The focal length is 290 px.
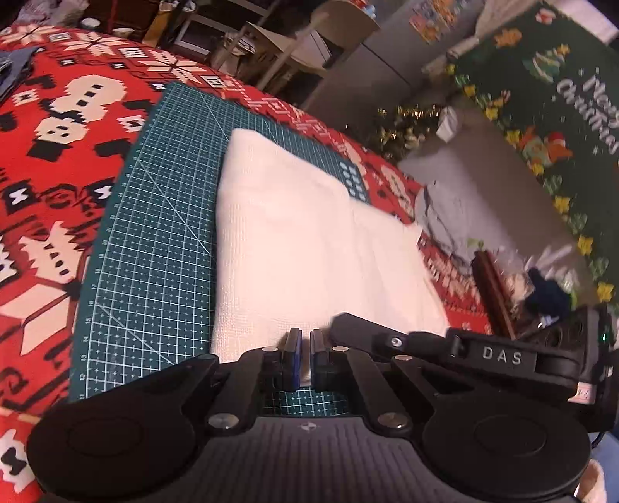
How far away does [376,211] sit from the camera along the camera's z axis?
359 mm

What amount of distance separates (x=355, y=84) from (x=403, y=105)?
13.20 inches

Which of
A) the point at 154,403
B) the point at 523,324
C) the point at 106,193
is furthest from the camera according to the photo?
the point at 523,324

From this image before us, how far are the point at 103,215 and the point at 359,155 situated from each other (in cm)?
44.1

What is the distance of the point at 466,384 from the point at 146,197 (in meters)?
0.215

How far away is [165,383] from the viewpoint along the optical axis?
0.240ft

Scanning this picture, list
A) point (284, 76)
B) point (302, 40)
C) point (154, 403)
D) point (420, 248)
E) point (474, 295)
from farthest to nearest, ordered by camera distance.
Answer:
point (284, 76)
point (302, 40)
point (474, 295)
point (420, 248)
point (154, 403)

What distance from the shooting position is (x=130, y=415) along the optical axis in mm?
53

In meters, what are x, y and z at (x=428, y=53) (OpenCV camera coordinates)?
(0.723, -1.312, 1.267)

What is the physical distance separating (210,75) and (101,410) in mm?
425

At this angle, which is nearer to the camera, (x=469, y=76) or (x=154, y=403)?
(x=154, y=403)

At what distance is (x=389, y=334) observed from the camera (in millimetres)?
154

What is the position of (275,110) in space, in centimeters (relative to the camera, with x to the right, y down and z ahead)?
(-5.1, -24.1, 38.4)

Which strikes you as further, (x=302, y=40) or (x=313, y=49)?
(x=313, y=49)

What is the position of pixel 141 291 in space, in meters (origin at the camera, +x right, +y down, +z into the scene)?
(-0.099, 0.013, 0.149)

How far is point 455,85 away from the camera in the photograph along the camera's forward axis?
3.956ft

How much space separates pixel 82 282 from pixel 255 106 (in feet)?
1.098

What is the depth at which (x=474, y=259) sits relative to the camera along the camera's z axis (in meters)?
0.855

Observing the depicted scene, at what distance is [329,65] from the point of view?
138.6 cm

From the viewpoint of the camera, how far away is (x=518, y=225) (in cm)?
102.2

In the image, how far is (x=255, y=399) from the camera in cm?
7.1

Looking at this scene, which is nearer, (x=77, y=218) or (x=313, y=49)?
(x=77, y=218)

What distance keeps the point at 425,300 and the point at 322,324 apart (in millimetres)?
192
